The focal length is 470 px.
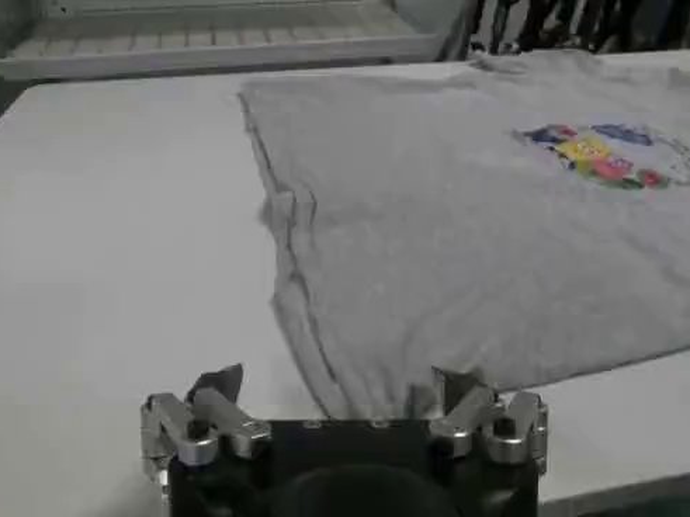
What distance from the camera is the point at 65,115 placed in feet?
1.608

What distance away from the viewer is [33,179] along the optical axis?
1.266 feet

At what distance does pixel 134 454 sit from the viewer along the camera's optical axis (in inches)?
7.95

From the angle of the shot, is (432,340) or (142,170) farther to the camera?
(142,170)

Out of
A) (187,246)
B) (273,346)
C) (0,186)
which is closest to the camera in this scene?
(273,346)

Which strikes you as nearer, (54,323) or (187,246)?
(54,323)

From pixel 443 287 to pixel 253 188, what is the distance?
179 millimetres

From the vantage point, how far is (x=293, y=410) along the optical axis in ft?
0.736

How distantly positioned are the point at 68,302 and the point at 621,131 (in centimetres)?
53.2

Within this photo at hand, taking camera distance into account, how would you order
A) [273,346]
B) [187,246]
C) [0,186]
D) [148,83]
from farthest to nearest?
[148,83]
[0,186]
[187,246]
[273,346]

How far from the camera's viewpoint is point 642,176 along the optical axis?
1.384ft

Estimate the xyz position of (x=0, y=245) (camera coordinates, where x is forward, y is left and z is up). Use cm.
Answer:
(31.4, 24.8, 1.0)

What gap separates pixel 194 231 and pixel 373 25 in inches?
36.42

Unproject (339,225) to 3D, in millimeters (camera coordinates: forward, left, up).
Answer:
(343, 5, 24)

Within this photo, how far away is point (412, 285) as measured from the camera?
296 mm

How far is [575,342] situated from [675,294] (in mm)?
86

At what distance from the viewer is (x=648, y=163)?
0.441 m

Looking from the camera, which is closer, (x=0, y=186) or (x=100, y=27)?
(x=0, y=186)

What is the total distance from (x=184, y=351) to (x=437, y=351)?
138mm

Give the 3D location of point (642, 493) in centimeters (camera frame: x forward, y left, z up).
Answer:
(21.6, -13.3, -10.6)

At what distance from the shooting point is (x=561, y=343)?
0.264 metres

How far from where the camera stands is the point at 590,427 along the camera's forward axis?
0.747 feet

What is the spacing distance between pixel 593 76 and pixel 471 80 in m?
0.168
